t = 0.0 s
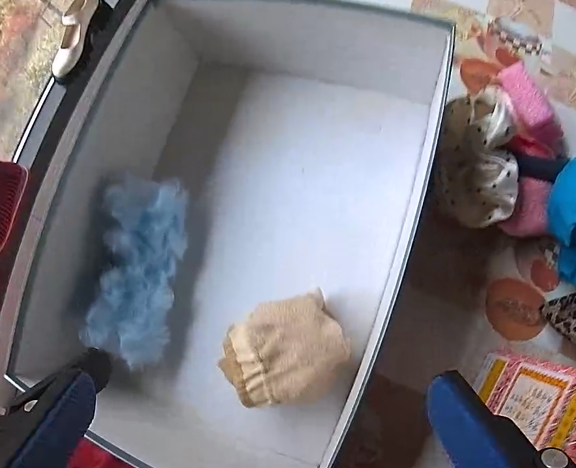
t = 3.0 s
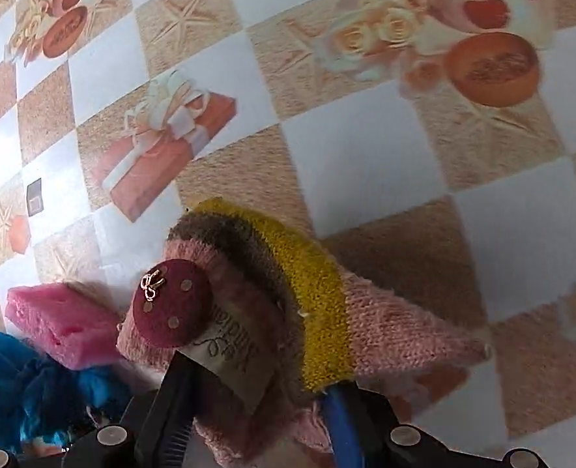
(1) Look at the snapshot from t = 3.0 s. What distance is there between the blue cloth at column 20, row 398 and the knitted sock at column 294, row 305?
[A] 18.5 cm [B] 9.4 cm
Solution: A
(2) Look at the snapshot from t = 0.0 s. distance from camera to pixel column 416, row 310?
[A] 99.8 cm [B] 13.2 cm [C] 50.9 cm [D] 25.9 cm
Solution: D
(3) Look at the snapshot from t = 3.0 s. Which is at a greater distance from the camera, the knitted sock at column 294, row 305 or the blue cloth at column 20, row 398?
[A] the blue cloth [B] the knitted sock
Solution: A
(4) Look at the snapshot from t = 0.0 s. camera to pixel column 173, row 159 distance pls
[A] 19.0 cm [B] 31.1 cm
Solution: B
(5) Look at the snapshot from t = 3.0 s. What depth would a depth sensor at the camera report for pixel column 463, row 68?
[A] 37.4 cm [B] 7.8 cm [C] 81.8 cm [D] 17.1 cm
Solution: D
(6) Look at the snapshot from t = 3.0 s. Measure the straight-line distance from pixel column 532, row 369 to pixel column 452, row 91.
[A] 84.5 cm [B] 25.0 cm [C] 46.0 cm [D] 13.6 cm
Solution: D
